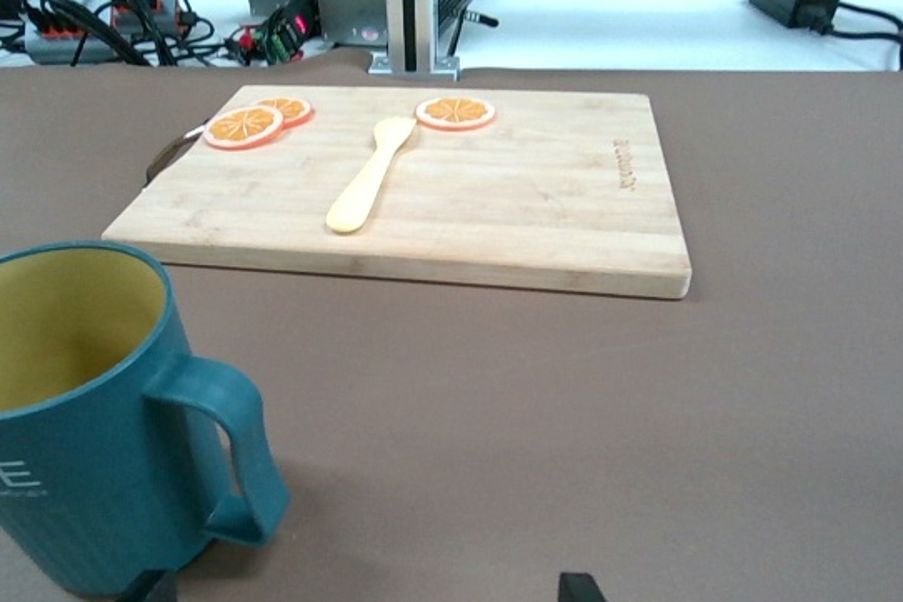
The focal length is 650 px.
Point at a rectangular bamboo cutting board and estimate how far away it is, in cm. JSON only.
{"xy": [553, 195], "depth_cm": 38.5}
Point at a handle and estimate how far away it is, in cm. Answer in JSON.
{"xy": [212, 387], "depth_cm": 18.4}
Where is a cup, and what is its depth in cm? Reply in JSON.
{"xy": [45, 371], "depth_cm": 24.1}
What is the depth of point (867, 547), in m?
0.227
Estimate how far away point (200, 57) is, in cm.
67.1
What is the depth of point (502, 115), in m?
0.474
